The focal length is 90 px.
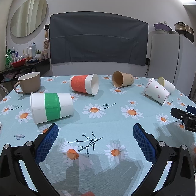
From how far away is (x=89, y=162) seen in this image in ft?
0.402

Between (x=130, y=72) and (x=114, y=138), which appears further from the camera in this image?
(x=130, y=72)

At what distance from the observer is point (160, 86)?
282 millimetres

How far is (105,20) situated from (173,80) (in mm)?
944

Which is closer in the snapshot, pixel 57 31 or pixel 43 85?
pixel 43 85

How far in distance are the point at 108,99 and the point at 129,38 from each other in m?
0.949

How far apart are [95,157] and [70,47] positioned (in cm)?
100.5

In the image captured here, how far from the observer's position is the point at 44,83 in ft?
1.304

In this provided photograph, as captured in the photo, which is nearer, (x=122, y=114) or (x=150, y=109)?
(x=122, y=114)

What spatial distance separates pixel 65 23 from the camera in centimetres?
69.9

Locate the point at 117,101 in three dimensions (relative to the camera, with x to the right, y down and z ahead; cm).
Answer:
(6.1, 1.1, 29.0)

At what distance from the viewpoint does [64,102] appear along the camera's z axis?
185 millimetres

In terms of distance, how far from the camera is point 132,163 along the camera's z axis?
119mm

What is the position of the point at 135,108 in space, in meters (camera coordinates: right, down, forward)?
(0.110, 0.031, 0.260)

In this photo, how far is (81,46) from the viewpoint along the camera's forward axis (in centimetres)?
86.0

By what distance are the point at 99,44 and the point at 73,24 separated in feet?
1.228

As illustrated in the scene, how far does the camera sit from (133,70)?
1082mm
